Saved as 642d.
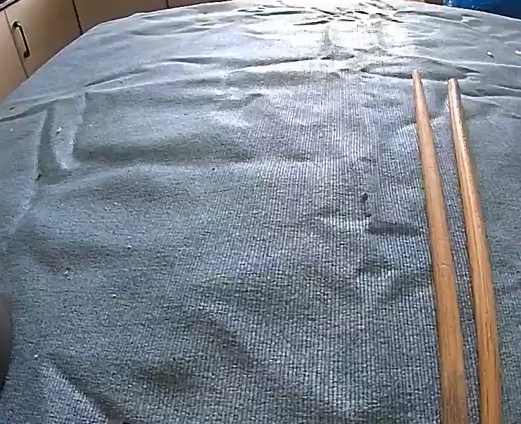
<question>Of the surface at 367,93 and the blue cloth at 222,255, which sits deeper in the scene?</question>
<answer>the surface at 367,93</answer>
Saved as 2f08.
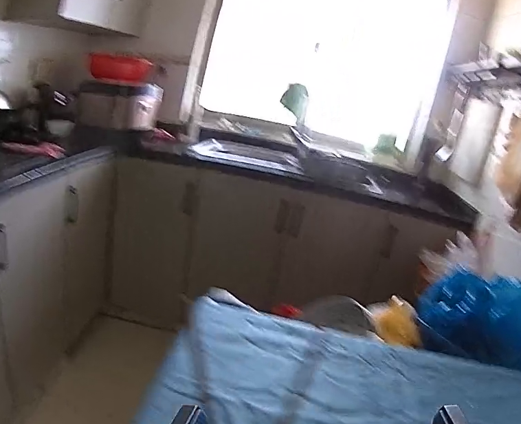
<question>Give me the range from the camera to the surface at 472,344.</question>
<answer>about 33.6 inches</answer>
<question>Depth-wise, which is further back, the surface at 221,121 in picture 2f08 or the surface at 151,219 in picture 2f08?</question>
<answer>the surface at 221,121 in picture 2f08</answer>
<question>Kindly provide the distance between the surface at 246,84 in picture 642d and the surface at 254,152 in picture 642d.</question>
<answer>about 3.2 inches</answer>
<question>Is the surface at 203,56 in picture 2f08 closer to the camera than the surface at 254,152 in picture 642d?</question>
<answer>no</answer>
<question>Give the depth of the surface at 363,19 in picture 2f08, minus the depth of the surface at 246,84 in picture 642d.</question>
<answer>68.2 inches</answer>
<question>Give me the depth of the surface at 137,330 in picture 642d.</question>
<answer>about 5.4 inches</answer>
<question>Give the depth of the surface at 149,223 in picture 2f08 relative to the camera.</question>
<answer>about 67.1 inches</answer>
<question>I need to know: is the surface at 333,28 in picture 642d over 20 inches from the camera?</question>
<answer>no</answer>
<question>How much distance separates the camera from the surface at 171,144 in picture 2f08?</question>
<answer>about 69.4 inches</answer>
